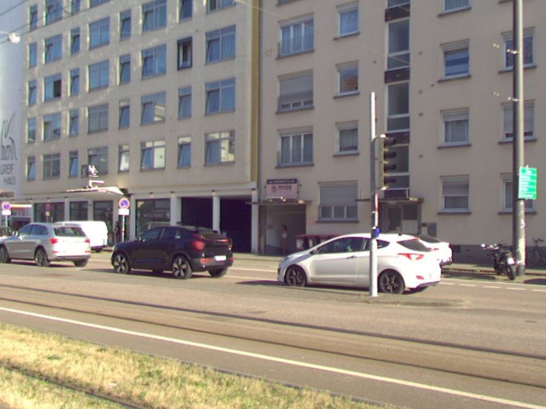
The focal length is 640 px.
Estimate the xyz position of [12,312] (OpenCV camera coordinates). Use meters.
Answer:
(-4.58, 1.85, 11.16)

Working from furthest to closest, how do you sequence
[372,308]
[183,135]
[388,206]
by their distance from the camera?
[183,135]
[388,206]
[372,308]

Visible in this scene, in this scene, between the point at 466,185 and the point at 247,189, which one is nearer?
the point at 466,185

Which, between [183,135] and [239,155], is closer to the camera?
[239,155]

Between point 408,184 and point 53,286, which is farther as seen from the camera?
point 408,184

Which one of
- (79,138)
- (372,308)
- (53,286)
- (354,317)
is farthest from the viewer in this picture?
(79,138)

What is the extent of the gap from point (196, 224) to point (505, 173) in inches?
771

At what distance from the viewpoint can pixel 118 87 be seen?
41273 mm

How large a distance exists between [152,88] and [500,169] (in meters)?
21.6

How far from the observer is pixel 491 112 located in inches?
1027

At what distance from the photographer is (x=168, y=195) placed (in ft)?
125

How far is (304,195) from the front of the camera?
105 feet

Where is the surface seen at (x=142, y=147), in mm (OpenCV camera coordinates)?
(-8117, -3445, 39622)

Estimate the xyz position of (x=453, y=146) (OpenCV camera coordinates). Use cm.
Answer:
(750, -238, 2726)

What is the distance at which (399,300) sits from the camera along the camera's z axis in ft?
46.0

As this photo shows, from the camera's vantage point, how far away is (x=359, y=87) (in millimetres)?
32884

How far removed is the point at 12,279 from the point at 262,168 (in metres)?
16.9

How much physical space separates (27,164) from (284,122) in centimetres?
2485

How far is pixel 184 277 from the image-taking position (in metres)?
19.2

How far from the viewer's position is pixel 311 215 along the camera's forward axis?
31.7m

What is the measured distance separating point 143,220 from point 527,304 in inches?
1142

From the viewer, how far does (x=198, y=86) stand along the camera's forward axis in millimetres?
36428

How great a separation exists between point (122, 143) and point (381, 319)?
32.3m
